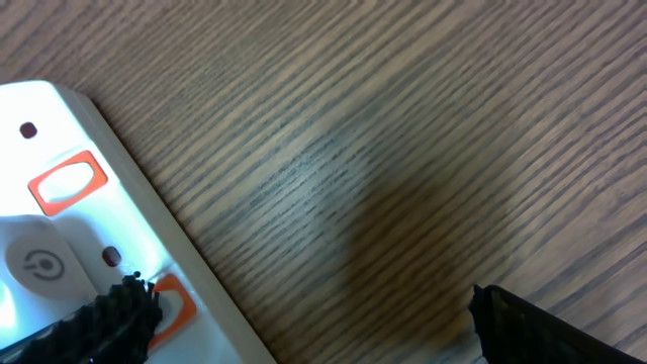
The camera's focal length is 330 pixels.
measured fingertip distance to the red switch at (174, 302) = 0.047 m
